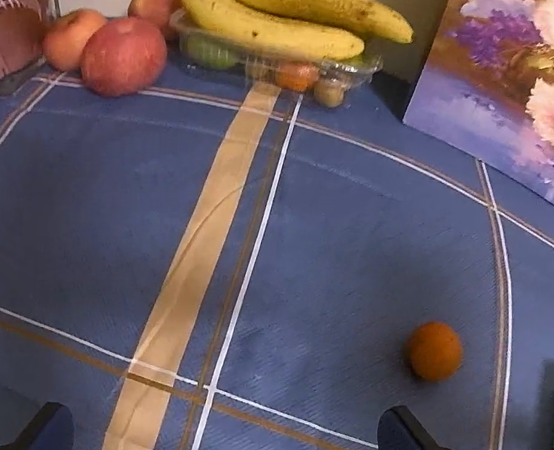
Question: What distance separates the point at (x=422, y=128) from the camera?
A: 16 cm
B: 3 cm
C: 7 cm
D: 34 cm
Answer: D: 34 cm

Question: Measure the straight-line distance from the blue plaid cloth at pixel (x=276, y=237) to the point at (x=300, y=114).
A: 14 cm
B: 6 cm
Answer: A: 14 cm

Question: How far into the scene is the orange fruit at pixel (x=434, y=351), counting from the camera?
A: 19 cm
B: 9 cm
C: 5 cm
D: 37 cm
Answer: A: 19 cm

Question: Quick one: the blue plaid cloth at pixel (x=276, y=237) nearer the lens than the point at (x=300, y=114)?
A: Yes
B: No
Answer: A: Yes

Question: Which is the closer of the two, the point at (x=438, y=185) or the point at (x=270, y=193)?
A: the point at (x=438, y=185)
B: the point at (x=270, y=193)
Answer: B: the point at (x=270, y=193)

